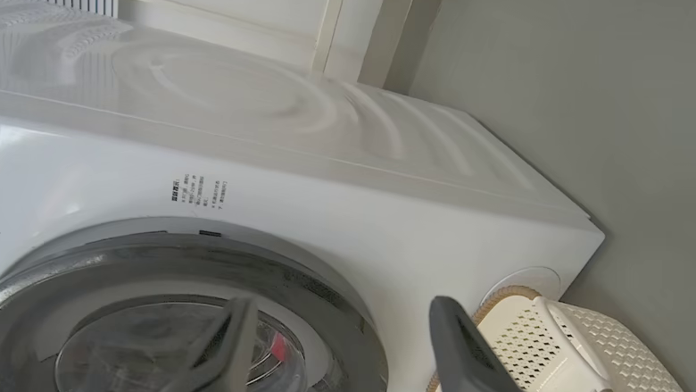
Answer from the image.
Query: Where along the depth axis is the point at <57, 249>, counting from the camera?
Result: 39.8 centimetres
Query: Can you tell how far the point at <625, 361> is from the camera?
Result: 41.6 centimetres
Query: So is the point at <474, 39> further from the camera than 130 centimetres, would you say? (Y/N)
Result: N
